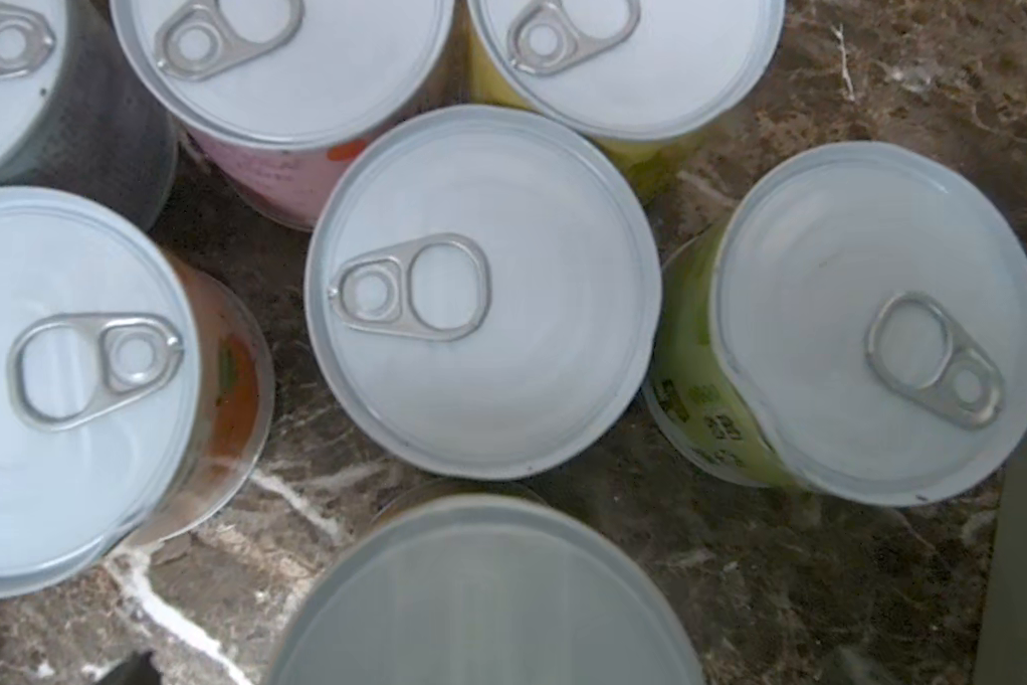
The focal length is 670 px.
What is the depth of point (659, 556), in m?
0.195
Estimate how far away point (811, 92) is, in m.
0.222
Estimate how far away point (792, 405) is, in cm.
14.4
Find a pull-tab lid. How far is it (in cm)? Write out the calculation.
Position in the image: (878, 299)
Edges: (748, 400), (1018, 241)
Size in pixels = sqrt((1018 - 748)^2 + (400 - 241)^2) = 313 px
True size ≈ 7.1 cm
Depth = focal length * true size / size in pixels = 670 * 7.1 / 313 = 15.2 cm
